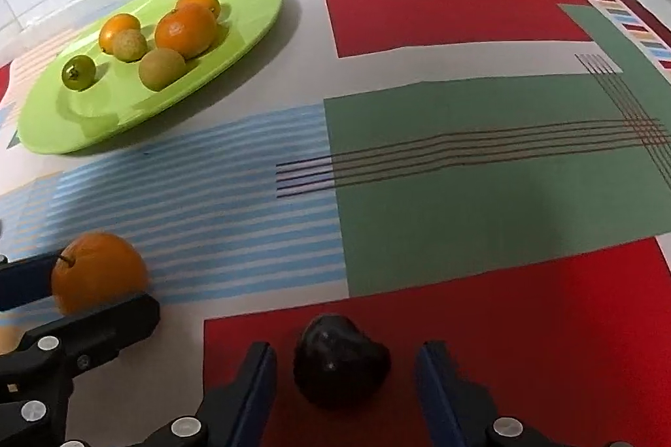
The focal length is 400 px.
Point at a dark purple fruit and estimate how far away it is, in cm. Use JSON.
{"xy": [341, 359], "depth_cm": 10.7}
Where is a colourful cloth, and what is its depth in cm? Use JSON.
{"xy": [471, 159], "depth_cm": 16.6}
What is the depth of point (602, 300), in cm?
12.6
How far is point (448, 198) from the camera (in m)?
0.157
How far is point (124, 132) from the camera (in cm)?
20.9
